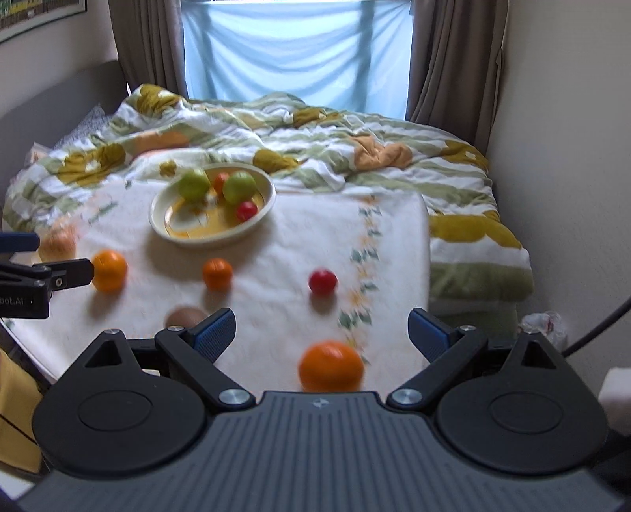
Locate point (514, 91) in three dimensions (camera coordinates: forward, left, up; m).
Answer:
(0.857, -0.766, 0.592)

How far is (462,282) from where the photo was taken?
1.645ft

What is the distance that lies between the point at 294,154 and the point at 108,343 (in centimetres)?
93.9

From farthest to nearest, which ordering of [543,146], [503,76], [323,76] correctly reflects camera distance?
[323,76], [503,76], [543,146]

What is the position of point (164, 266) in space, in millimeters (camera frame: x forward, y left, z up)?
(350, 204, -32)

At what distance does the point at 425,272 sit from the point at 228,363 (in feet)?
0.804

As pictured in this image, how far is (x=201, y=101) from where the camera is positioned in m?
1.333

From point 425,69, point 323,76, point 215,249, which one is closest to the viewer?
point 215,249

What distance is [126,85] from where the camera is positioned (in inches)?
52.96

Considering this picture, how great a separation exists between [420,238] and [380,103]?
4.248 ft

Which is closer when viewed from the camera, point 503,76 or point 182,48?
point 503,76

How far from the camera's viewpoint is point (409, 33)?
1.143 m

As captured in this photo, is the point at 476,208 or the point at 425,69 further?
the point at 425,69

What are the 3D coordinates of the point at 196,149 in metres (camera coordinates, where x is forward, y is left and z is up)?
(0.876, 0.403, 0.305)

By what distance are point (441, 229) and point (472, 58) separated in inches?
39.70

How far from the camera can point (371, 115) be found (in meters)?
1.243

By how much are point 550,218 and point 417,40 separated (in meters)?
0.960

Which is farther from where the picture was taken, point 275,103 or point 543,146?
point 275,103

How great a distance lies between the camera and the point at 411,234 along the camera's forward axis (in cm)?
39.4

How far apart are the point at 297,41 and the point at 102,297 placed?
148.8 centimetres

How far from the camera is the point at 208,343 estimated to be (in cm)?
9.9

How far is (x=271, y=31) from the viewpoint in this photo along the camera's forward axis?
124.7 centimetres

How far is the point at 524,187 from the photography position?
2.682 feet
